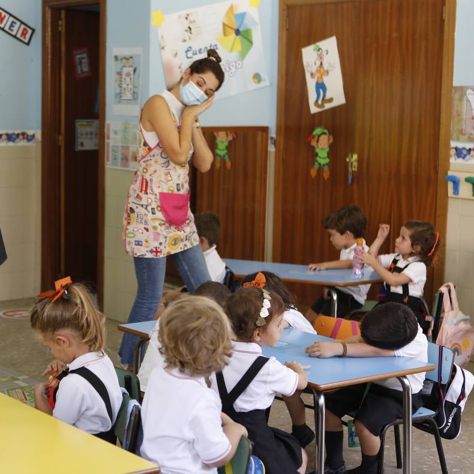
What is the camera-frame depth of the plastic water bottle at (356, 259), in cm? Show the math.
Edges: (361, 238), (356, 277)
True size across the view ≈ 19.4 cm
Size in pixels = √((361 − 356)² + (277 − 238)²) = 39 px
Focal length ≈ 960 px
Distance from the camera = focal length × true size ÷ size in pixels = 960 × 19.4 ÷ 39 = 477.5 cm
